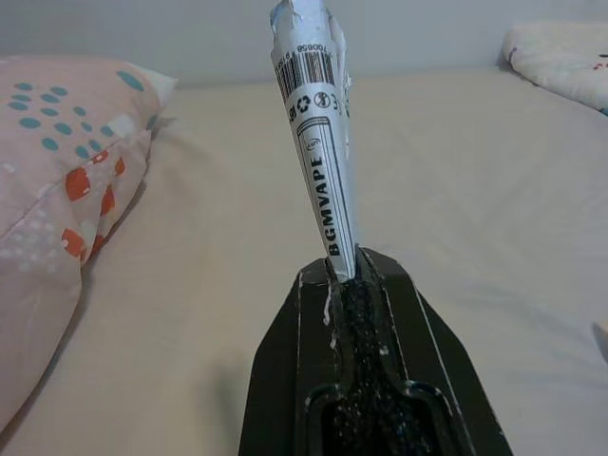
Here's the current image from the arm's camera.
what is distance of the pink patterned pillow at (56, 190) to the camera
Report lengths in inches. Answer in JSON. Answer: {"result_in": 12.8}
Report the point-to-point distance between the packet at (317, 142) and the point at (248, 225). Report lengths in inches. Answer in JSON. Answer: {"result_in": 14.0}
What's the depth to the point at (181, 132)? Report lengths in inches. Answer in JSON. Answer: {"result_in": 25.2}
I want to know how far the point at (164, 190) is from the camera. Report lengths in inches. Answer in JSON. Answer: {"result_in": 19.7}
